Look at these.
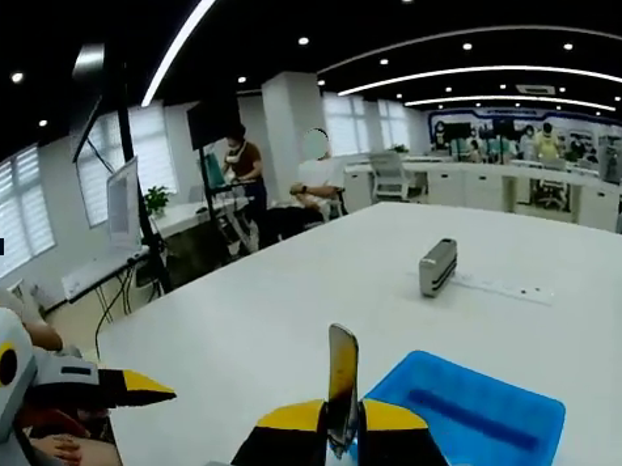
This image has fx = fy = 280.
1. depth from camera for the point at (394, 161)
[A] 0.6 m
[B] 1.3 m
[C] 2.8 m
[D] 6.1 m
C
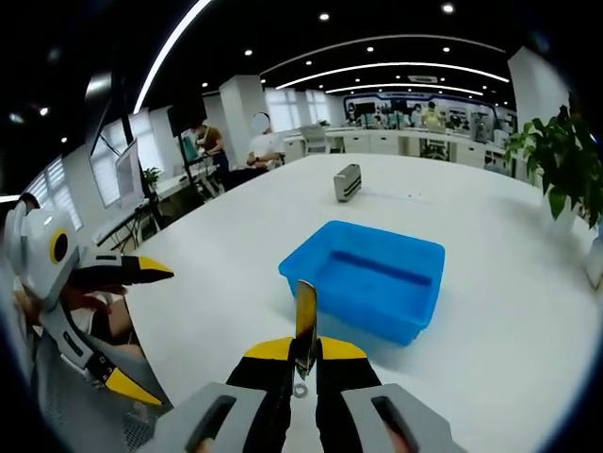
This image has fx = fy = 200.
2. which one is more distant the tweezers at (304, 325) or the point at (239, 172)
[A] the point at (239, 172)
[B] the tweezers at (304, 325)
A
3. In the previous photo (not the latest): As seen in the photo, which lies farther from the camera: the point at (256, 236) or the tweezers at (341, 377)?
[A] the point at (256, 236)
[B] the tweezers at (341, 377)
A
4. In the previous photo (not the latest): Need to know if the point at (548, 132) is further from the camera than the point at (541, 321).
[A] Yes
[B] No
A
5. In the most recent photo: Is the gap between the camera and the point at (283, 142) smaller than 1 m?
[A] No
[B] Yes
A
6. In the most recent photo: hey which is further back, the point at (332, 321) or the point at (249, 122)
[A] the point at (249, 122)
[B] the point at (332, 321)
A
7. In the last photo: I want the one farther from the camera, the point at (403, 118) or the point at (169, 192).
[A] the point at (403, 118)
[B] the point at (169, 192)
A
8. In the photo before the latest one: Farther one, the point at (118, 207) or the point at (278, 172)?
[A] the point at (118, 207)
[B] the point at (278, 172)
B
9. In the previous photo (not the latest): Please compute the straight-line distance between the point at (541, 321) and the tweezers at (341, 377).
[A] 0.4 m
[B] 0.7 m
A
